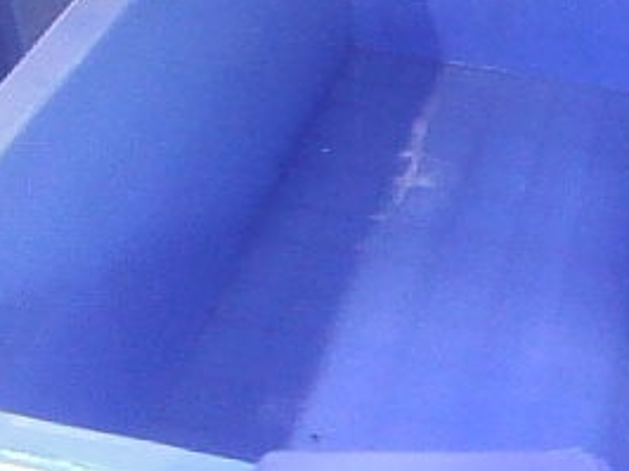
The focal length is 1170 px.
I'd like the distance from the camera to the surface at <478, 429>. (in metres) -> 0.482 metres.
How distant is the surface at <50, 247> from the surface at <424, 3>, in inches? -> 13.7 inches.
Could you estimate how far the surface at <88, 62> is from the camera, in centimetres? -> 39.8 centimetres.
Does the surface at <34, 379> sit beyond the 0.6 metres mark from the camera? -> No.
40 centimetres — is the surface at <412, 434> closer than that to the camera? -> No.
